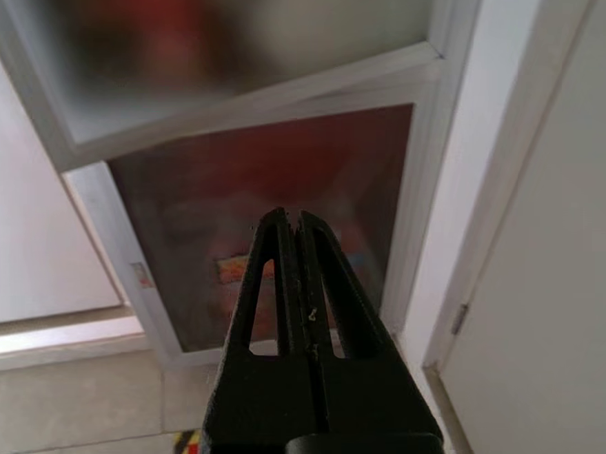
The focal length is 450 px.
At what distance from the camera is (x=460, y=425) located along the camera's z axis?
3.456 ft

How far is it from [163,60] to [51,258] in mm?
849

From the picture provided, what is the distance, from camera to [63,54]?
487 mm

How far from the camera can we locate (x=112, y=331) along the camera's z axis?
137.4cm

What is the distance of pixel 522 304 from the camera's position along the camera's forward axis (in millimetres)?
733

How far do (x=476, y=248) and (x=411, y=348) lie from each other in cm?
50.8

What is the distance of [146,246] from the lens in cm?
91.0

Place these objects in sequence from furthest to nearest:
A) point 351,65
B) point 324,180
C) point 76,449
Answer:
point 76,449 > point 324,180 > point 351,65

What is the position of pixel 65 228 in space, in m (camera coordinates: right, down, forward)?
(-0.617, 0.003, 1.102)

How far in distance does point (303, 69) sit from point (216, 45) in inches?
5.42

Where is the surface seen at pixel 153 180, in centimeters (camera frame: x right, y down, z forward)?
(-27.8, -8.6, 80.7)

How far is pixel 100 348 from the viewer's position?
4.622 feet

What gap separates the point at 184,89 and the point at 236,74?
0.075 meters

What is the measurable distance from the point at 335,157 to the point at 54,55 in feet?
1.650

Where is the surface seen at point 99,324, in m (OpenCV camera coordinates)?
(-0.639, 0.307, 1.339)

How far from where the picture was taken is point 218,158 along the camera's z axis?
2.625ft

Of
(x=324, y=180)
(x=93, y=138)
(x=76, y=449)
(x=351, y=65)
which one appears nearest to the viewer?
(x=93, y=138)

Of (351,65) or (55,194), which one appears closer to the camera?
(351,65)

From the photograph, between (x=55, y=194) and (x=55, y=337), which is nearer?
(x=55, y=194)

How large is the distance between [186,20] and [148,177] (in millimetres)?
337

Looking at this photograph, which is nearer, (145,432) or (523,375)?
(523,375)

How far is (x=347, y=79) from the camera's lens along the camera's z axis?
0.694m

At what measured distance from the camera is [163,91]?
571mm
